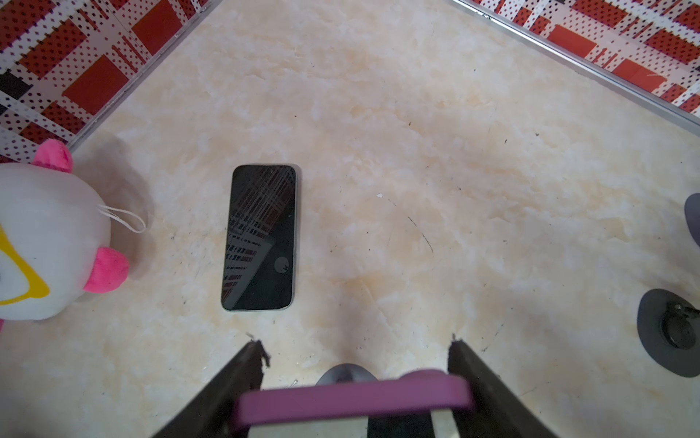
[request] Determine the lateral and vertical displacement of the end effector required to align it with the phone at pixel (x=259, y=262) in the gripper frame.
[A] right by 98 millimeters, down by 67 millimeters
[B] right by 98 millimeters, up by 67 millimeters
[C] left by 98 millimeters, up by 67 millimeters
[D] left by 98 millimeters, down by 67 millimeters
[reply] D
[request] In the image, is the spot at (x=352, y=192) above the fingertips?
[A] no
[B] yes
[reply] B
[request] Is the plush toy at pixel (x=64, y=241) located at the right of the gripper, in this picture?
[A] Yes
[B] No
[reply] B
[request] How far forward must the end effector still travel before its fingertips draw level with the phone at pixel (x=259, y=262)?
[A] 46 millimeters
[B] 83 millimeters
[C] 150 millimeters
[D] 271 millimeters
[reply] C
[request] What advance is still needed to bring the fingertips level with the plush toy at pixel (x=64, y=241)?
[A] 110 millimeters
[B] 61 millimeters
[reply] A
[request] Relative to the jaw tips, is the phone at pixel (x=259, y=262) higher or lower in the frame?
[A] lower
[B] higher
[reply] B
